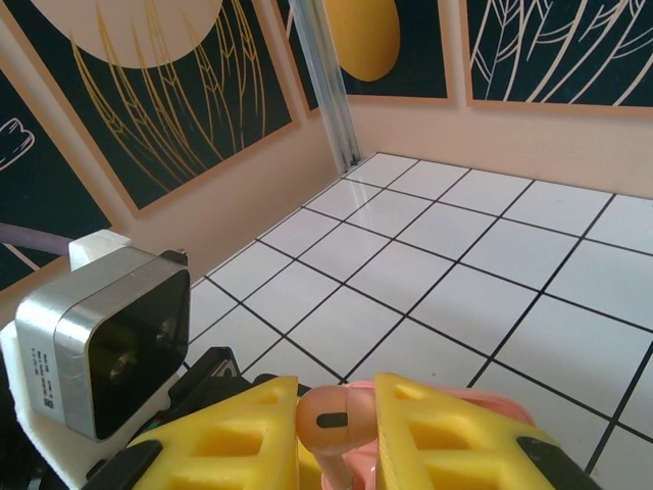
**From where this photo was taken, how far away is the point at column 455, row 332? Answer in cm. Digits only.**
40.7

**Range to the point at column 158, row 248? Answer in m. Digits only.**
0.630

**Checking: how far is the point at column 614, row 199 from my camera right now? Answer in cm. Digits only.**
49.2

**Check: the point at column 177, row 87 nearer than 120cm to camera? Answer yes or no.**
Yes.

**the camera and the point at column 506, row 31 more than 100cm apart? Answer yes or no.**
No.

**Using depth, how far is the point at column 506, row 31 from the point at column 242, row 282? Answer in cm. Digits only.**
46.9

